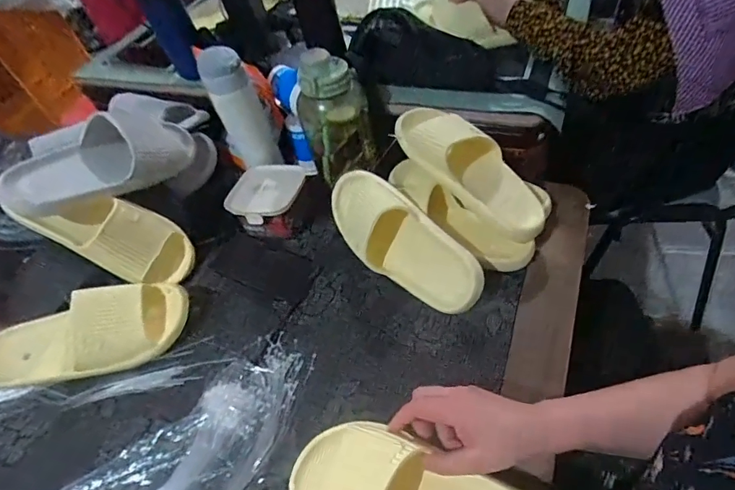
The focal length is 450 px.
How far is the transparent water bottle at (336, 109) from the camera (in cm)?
69.5
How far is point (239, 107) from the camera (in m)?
0.666
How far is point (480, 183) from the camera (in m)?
0.604
